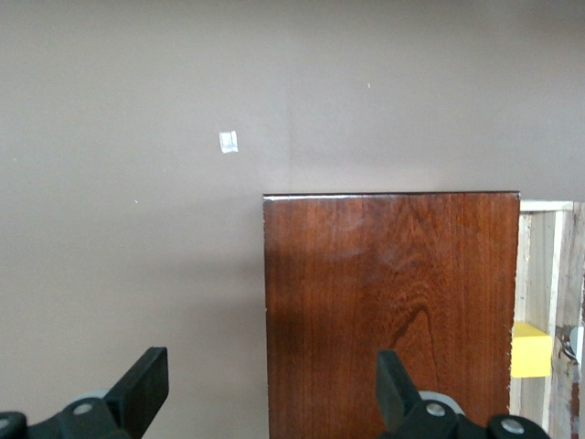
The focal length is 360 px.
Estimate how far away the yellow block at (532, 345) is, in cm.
40.9
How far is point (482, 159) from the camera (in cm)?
55.5
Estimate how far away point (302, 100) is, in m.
0.533
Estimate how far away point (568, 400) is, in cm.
41.1
